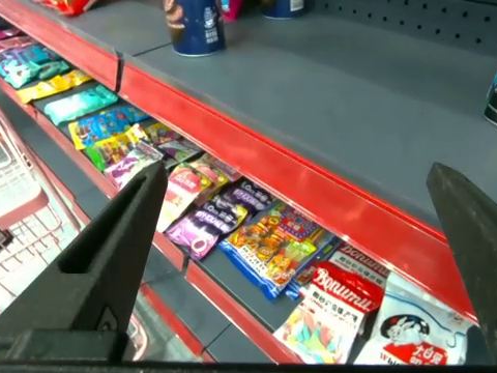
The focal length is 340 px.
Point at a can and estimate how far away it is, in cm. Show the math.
Location: (195, 22)
Opposite edges: (169, 27), (223, 27)
Size in the image = 223 - 169 = 54 px
True size ≈ 6.1 cm
Distance = focal length * true size / size in the image = 340 * 6.1 / 54 = 38.4 cm
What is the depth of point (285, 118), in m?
0.300
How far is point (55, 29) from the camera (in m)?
0.527
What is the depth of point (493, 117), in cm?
29.5
